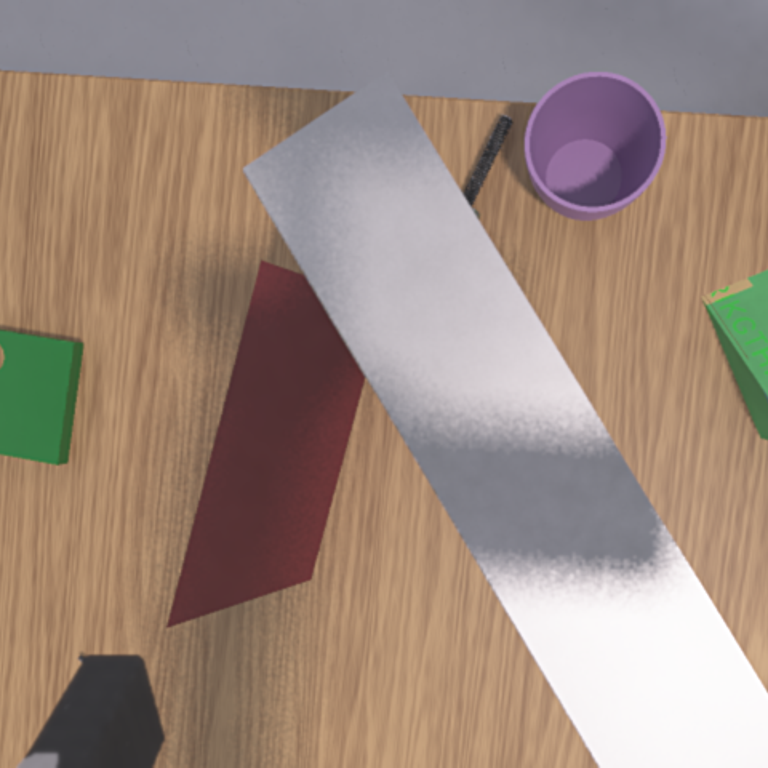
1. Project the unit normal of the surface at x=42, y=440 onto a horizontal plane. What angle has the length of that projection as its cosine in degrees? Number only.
90
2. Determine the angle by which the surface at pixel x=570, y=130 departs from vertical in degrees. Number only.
15
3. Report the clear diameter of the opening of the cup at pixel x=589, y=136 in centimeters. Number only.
5.6
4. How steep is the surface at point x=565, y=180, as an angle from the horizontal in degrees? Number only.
0
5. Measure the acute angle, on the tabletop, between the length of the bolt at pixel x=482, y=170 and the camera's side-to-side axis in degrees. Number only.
64
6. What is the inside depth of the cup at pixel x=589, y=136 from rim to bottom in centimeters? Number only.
5.6
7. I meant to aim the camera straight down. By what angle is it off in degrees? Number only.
12
